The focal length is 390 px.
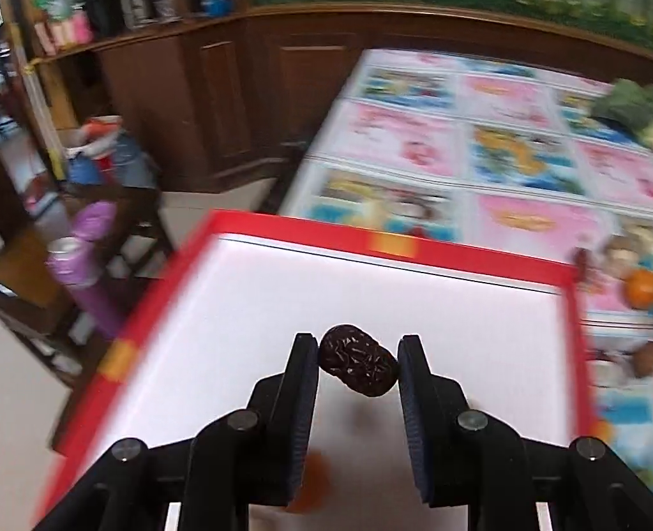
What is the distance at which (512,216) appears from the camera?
321mm

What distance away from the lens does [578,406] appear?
17.4 cm

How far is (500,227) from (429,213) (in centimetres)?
6.3

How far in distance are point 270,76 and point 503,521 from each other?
1.53 metres

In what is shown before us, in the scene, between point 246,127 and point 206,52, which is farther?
point 246,127

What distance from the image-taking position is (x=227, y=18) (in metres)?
1.16

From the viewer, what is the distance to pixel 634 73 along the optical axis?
96.1cm

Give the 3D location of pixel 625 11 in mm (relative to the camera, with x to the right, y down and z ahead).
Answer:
(1069, -917, 888)

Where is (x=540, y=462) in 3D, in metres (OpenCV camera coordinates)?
(0.043, 0.042, 0.066)

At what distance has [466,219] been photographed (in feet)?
1.05

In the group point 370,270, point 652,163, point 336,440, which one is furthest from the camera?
point 652,163

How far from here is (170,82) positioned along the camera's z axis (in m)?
1.27

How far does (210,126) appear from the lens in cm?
143.7

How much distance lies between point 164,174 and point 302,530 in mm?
1696

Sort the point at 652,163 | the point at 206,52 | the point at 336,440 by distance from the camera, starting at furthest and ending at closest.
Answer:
the point at 206,52 → the point at 652,163 → the point at 336,440

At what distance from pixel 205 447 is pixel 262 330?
17.1 cm

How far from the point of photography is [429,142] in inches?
16.09

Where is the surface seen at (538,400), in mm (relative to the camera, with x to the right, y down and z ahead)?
(119, 80, 193)

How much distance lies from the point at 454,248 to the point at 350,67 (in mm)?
1230

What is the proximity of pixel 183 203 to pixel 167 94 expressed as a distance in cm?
46.9

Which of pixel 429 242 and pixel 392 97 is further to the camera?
pixel 392 97

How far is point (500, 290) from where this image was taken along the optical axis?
0.822 ft

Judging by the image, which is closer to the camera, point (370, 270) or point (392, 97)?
point (370, 270)
